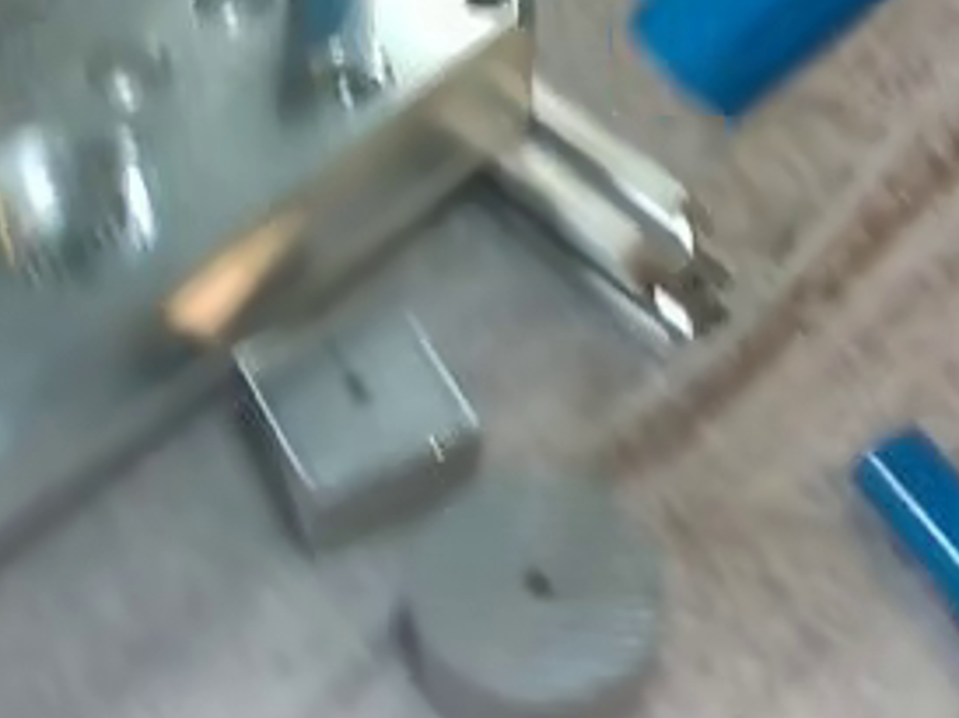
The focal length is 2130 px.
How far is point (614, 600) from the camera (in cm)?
40.7
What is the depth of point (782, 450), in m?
0.46
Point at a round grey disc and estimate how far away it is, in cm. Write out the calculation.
Position in the image: (530, 583)
Opposite edges: (400, 611), (656, 611)
Size in pixels = 656 − 400 = 256 px
Physical size ≈ 4.8 cm
Distance from the camera = focal length × physical size / size in pixels = 2130 × 4.8 / 256 = 39.9 cm
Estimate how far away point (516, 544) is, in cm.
41.5
